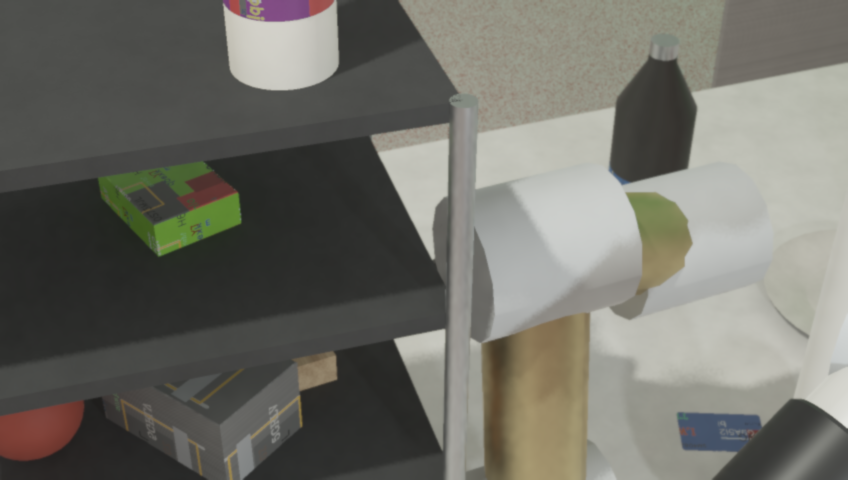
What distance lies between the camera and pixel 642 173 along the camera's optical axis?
135.9cm

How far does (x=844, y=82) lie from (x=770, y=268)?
0.526 metres

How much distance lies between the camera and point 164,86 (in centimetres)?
66.9

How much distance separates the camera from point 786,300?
4.702 ft

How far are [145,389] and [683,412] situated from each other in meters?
0.671

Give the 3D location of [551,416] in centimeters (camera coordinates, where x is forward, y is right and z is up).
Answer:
(87.4, 8.9, -12.4)

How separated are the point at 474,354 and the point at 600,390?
14.4cm

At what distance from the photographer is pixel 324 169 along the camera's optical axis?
0.866 m

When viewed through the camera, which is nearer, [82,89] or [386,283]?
[82,89]

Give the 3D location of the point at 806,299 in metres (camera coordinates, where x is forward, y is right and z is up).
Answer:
(1.449, 0.444, -0.069)

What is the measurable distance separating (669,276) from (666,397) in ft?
1.452

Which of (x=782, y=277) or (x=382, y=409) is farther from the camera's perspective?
(x=782, y=277)

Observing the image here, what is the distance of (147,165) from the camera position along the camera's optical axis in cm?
62.4

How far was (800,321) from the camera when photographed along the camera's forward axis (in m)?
1.400

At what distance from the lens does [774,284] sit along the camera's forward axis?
145.4 centimetres

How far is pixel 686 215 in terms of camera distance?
91.8cm
